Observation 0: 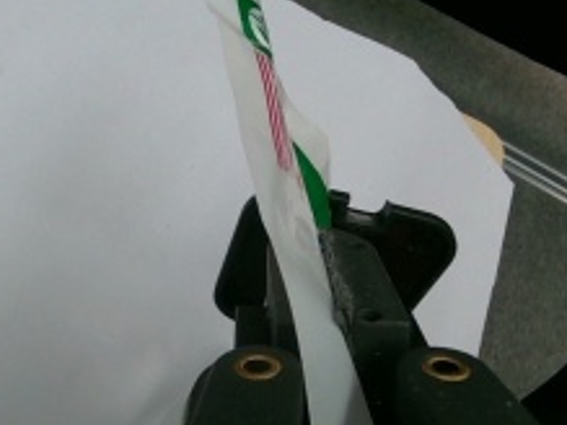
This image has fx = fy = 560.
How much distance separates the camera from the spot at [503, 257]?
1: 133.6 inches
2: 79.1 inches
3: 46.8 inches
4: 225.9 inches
3
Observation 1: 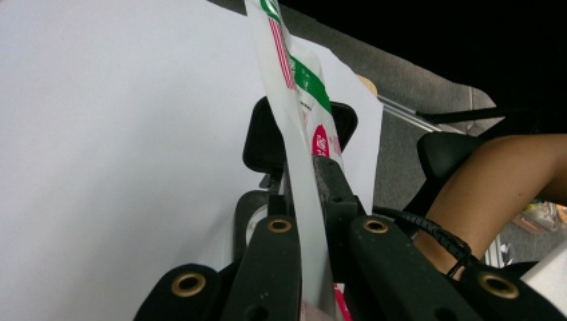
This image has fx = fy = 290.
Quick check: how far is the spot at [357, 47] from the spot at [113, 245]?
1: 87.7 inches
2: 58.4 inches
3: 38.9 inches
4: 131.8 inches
2
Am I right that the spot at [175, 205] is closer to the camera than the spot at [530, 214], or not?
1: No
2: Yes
2
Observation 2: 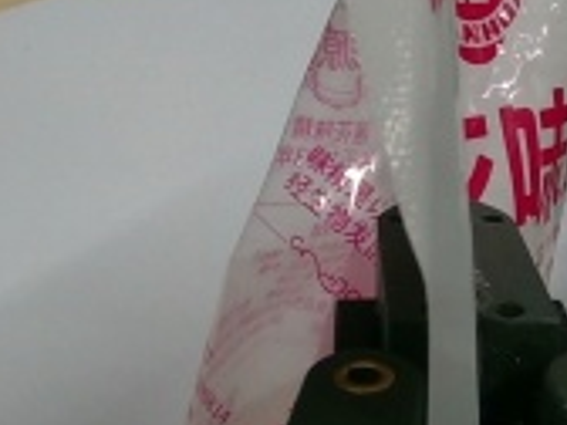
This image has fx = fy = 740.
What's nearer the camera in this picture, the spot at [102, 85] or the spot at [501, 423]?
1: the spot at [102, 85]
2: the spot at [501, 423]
2
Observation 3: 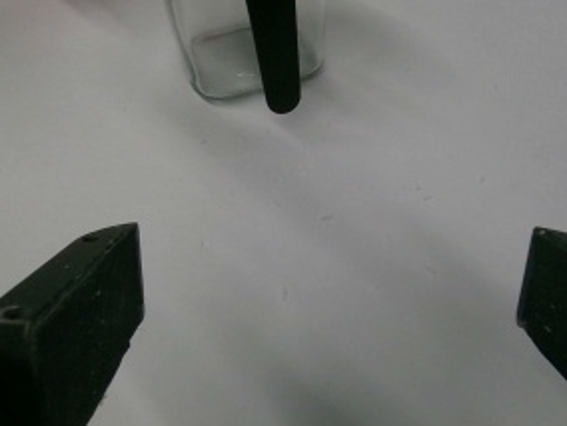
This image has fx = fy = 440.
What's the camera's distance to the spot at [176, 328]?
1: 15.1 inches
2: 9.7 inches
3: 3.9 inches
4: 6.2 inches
4
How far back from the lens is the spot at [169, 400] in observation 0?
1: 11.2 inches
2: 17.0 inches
1
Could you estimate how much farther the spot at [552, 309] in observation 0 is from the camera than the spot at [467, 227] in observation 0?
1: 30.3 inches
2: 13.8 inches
1
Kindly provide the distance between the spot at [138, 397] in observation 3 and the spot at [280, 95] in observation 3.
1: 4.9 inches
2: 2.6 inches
1
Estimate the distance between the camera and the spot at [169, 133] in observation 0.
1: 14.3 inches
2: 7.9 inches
1
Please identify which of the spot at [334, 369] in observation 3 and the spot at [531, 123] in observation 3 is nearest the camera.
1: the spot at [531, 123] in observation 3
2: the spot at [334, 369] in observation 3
2
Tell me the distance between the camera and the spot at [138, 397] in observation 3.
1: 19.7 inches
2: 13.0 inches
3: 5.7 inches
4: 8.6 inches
3
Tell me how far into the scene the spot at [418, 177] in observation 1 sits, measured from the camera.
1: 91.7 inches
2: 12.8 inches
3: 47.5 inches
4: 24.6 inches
3
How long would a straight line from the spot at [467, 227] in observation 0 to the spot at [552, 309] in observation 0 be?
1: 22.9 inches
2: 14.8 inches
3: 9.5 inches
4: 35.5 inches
4
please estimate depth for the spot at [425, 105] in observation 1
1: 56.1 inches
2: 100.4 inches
1
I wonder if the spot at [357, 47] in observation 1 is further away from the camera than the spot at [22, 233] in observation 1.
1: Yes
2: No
1
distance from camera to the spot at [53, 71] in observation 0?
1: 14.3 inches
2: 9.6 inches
1
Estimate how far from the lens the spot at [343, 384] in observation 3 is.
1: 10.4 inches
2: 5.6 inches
2
